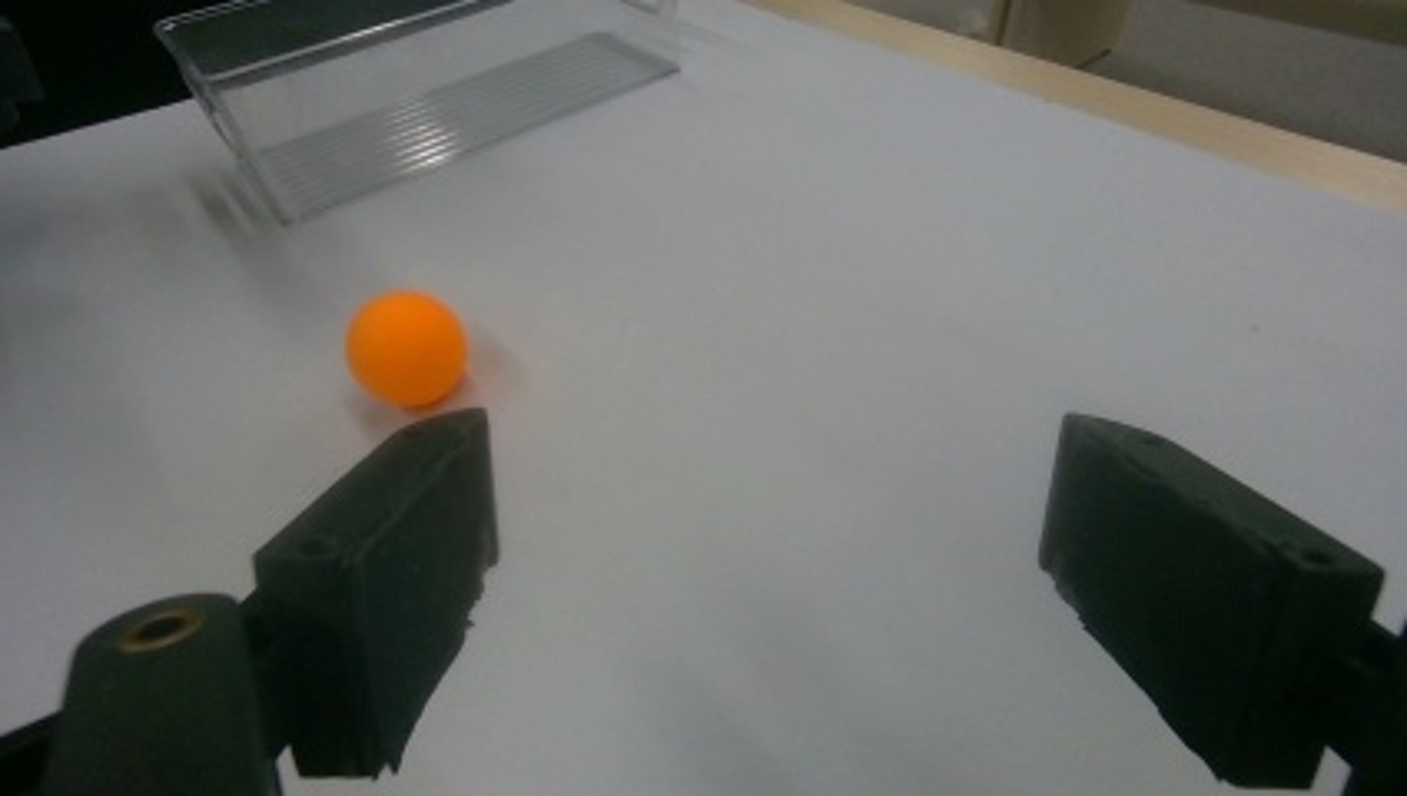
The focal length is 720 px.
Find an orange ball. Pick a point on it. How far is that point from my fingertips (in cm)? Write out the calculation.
Where the fingertips would meet: pixel (759, 439), depth ≈ 11.2 cm
Orange ball: pixel (406, 339), depth ≈ 23.8 cm
Ahead = object depth − fingertip depth = 23.8 − 11.2 = 12.6 cm
Right of the fingertips ≈ -10.6 cm
Down from the fingertips ≈ -2.6 cm
Total distance = √(ahead² + right² + down²) = √(12.6² + (-10.6)² + (-2.6)²) = 16.7 cm
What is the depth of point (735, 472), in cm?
23.3
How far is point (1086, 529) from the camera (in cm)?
8.9
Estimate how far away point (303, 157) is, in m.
0.345
